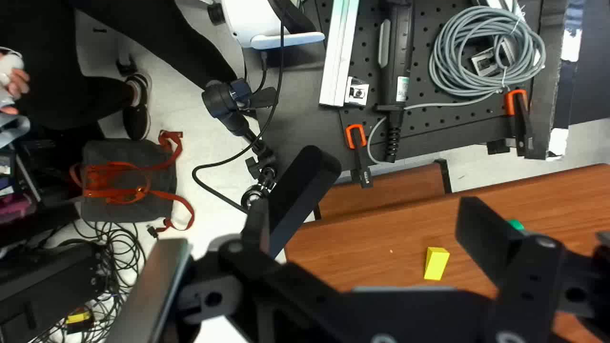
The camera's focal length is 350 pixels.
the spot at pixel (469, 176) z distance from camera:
1.293 m
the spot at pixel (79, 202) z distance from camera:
1.166 m
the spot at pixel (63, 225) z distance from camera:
1.381 m
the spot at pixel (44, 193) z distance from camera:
1.011 m
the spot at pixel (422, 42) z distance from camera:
0.572 m
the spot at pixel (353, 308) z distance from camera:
0.078 m
